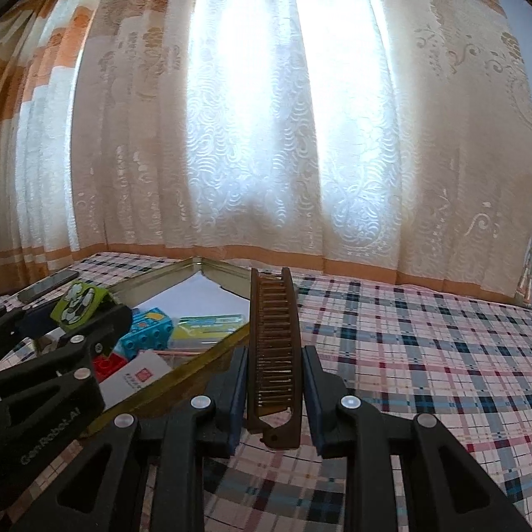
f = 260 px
Is the brown folding comb wider than what fits between fingers that open to 1 centimetre? Return JSON.
Answer: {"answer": true}
From what you can see on screen, is the brown folding comb up or down from the plaid cloth located at (263, 497)? Return JSON.
Answer: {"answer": "up"}
